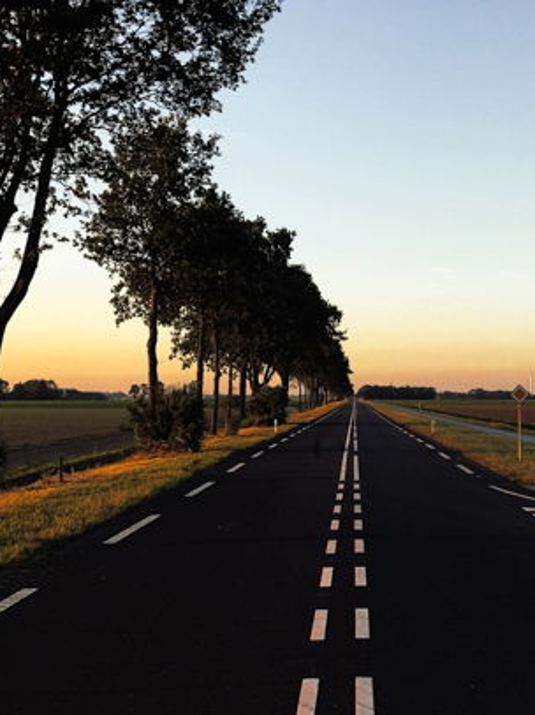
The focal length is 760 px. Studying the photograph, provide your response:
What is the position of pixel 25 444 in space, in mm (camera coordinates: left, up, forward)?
(13636, -4963, 44768)

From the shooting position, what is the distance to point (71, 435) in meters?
54.5

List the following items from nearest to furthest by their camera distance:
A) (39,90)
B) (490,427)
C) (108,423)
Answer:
(39,90)
(490,427)
(108,423)

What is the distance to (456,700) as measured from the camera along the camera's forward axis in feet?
17.1

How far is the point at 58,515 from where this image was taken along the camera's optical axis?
44.3ft

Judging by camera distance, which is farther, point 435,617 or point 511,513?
point 511,513

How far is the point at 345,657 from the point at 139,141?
58.7 ft

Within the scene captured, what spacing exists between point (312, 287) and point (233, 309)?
25.0 m

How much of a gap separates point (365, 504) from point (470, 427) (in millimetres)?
43535

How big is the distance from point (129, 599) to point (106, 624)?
87 cm

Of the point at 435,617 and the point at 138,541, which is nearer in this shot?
the point at 435,617

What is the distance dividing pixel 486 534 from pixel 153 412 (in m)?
20.2

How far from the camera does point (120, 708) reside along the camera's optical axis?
5240 millimetres

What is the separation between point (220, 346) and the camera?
1995 inches

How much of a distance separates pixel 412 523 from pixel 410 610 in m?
5.48

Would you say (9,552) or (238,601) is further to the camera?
(9,552)

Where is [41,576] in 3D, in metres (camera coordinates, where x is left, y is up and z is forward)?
(2.66, -2.61, 9.35)

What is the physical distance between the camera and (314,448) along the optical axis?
3207 centimetres

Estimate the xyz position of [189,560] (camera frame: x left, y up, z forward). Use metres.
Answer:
(1.00, -2.65, 10.05)

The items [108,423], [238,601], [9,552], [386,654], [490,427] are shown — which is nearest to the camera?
[386,654]

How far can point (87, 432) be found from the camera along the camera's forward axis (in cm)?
5909

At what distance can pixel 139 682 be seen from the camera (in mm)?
5722

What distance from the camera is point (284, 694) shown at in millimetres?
5417
